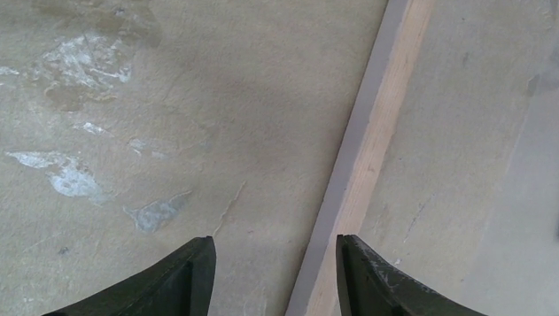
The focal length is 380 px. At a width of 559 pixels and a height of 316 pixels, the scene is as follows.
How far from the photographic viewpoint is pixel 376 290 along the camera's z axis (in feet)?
0.30

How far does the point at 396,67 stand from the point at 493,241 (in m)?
0.14

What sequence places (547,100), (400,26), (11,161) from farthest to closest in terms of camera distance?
(547,100) → (400,26) → (11,161)

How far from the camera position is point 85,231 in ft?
0.56

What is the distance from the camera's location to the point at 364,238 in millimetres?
211

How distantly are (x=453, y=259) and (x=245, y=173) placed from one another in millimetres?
143

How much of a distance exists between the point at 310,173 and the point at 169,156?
0.07 metres

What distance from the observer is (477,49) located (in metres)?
0.22

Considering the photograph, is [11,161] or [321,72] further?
[321,72]

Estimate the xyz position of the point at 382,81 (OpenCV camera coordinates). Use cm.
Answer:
(5.2, -3.8, 19.3)

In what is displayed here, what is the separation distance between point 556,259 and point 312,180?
0.653 ft

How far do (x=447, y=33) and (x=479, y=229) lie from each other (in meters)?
0.12

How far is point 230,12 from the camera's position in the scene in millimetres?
182

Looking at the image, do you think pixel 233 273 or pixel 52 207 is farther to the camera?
pixel 233 273

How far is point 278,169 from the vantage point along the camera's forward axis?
0.19m

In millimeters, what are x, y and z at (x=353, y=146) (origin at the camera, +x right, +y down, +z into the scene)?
(40, -6, 203)

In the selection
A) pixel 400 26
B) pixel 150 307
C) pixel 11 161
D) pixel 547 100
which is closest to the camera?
pixel 150 307

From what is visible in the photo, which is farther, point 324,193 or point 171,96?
point 324,193

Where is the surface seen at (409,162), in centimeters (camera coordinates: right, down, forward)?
(7.5, 0.3, 21.6)

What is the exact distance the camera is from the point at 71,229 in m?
0.17

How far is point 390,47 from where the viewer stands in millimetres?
191

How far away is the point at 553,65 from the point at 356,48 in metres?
0.14

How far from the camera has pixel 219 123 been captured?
0.18 meters
